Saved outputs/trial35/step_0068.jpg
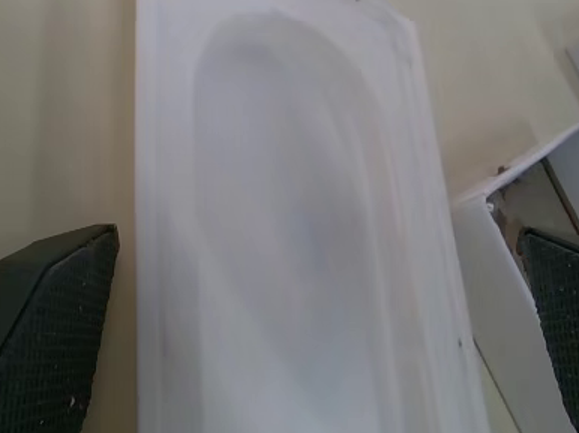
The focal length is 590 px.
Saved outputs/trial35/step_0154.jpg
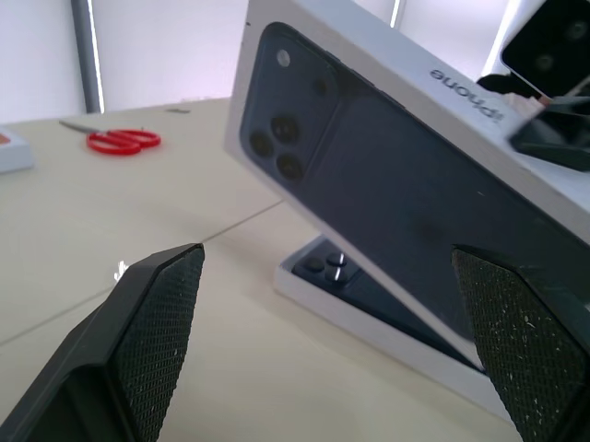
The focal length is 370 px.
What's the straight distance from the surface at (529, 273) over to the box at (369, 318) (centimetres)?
around 16.8 centimetres
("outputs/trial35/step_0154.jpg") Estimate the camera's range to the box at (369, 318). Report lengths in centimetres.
around 23.4 centimetres
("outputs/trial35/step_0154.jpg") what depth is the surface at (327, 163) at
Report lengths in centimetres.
around 18.4 centimetres
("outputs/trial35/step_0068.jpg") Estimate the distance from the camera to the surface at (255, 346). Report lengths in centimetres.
around 11.1 centimetres
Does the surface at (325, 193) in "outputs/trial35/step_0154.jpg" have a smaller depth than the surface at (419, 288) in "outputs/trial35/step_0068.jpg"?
no
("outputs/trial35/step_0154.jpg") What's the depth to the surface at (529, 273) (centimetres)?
around 7.3 centimetres
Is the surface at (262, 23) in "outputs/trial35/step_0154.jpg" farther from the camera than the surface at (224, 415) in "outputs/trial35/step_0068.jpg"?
yes
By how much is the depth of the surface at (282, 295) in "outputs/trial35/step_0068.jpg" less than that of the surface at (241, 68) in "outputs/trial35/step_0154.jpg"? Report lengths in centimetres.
7.0 centimetres
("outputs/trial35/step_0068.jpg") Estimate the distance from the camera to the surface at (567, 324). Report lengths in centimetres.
around 8.9 centimetres
